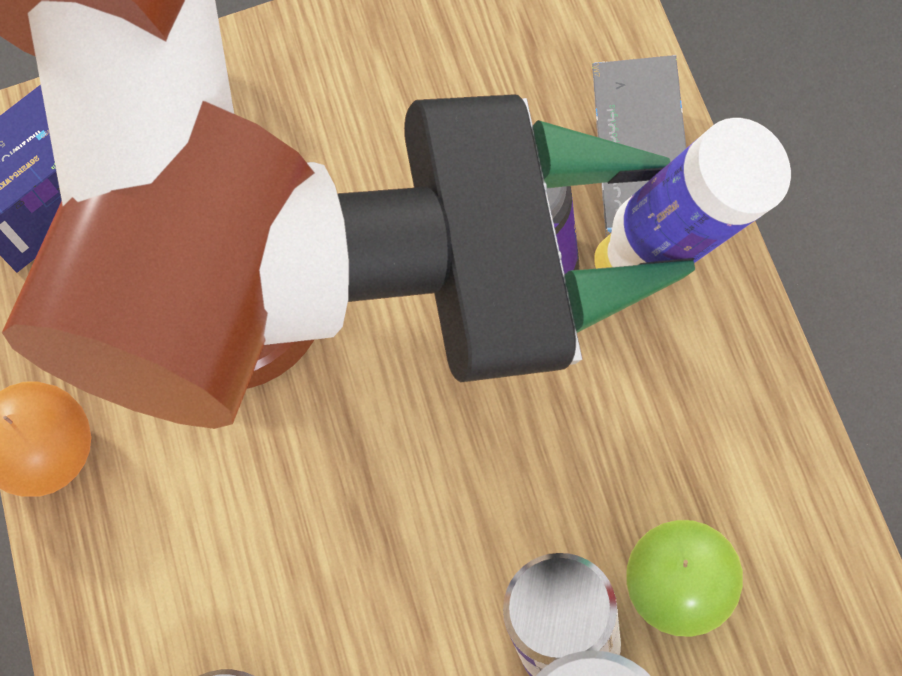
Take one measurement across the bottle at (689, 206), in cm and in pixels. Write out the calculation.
Real size ≈ 4.4 cm
Endpoints: (659, 171), (721, 243)
Apparent size = √((721 − 659)² + (243 − 171)²) = 95 px
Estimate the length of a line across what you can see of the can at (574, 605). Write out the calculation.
Real size ≈ 6.5 cm
Endpoints: (505, 623), (615, 596)
Apparent size = √((615 − 505)² + (623 − 596)²) = 113 px
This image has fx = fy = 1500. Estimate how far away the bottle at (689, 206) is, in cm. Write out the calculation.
Depth = focal length × real size ÷ apparent size = 1500 × 4.4 ÷ 95 = 69.5 cm
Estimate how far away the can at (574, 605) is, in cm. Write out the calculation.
Depth = focal length × real size ÷ apparent size = 1500 × 6.5 ÷ 113 = 86.3 cm
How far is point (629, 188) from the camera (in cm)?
100.4
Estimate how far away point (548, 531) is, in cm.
100.6
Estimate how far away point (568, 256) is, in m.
1.013
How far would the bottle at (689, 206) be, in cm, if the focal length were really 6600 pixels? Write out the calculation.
Depth = focal length × real size ÷ apparent size = 6600 × 4.4 ÷ 95 = 305.7 cm
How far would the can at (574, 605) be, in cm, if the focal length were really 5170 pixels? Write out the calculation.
Depth = focal length × real size ÷ apparent size = 5170 × 6.5 ÷ 113 = 297.4 cm
